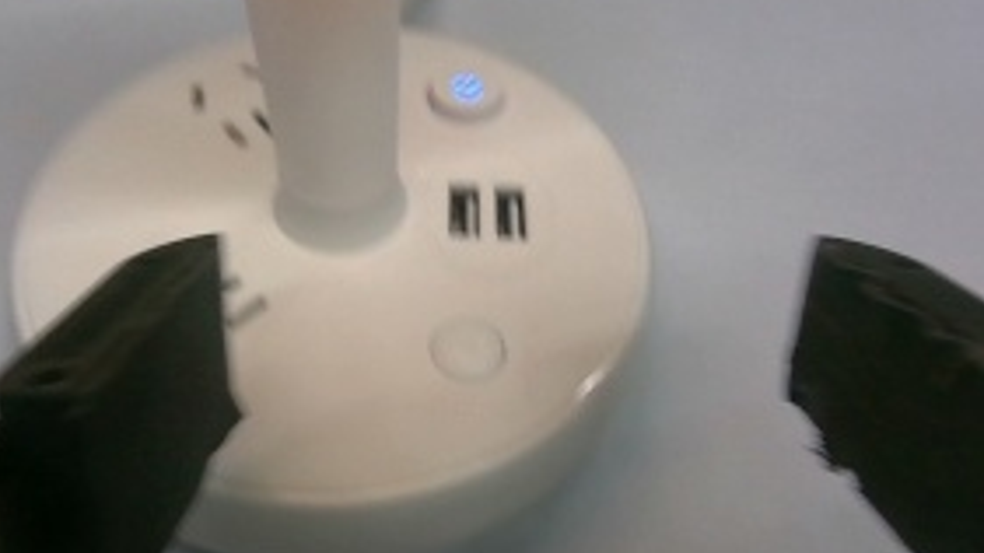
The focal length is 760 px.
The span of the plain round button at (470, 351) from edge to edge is 1.2 cm.
